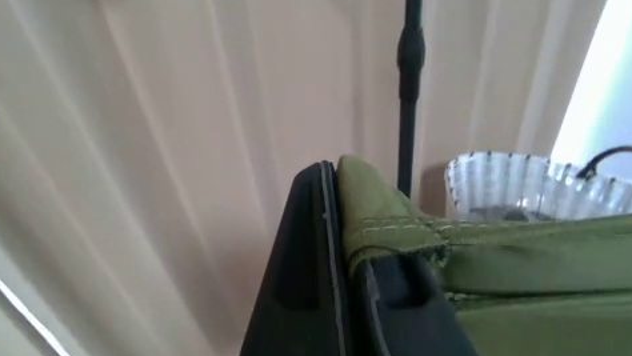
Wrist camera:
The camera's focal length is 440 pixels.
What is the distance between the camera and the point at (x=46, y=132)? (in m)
0.512 metres.

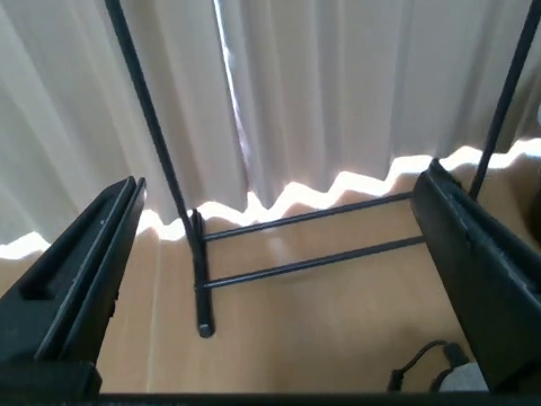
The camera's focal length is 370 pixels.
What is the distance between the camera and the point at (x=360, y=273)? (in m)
0.921 metres.

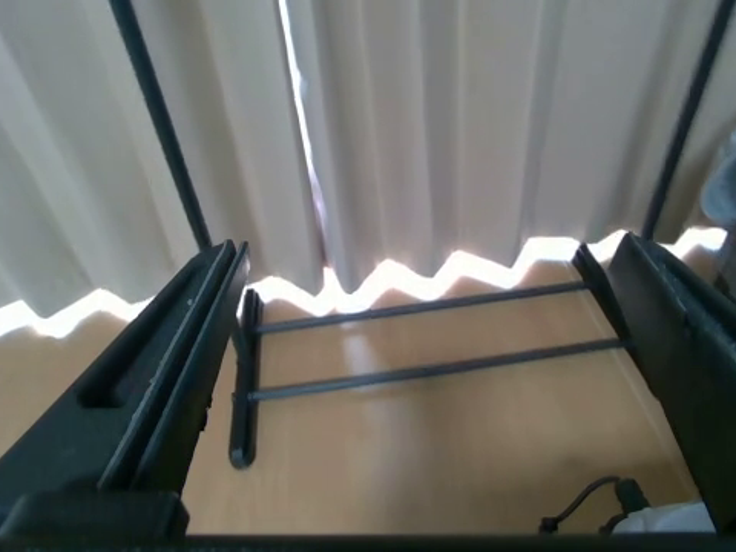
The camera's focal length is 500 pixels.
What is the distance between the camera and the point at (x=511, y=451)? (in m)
0.806 metres.

